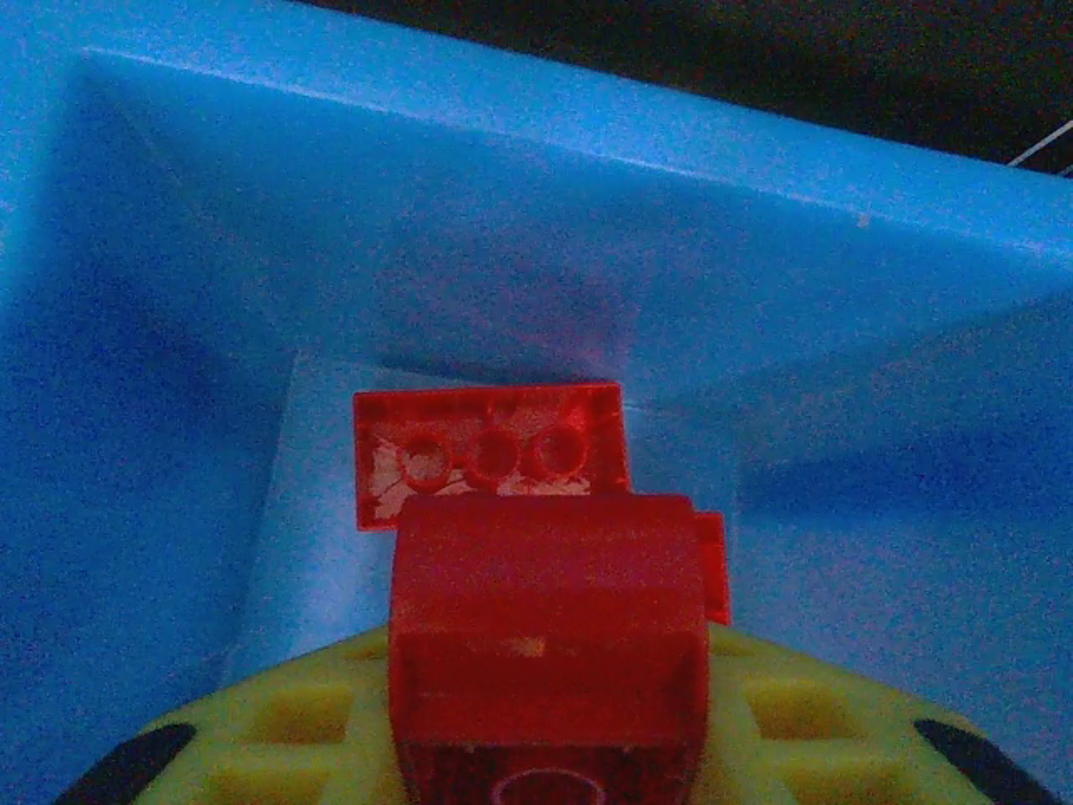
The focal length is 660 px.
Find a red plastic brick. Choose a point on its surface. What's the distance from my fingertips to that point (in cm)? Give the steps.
Where the fingertips would meet: at (548, 653), depth ≈ 9.3 cm
Red plastic brick: at (512, 440), depth ≈ 15.7 cm
Forward = object depth − fingertip depth = 15.7 − 9.3 = 6.4 cm
Right of the fingertips ≈ -0.8 cm
Down from the fingertips ≈ -2.7 cm
Distance = √(forward² + right² + down²) = √(6.4² + (-0.8)² + (-2.7)²) = 7.0 cm
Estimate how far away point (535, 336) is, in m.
0.136
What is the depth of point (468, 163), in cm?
7.9
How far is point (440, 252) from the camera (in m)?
0.104
